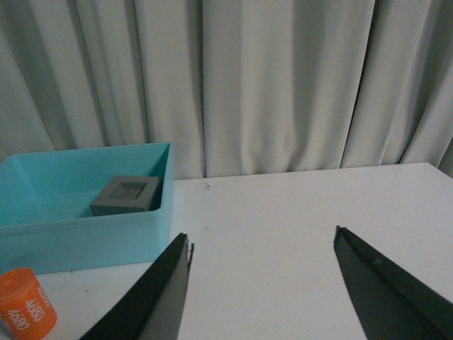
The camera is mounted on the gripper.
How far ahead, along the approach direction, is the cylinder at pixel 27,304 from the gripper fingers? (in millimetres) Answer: around 119 mm
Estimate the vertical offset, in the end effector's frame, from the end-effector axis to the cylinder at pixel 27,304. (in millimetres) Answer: down by 211 mm
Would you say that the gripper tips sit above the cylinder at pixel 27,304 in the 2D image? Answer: yes
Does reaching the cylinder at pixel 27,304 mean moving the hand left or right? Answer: left
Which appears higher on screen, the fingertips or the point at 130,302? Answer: the fingertips
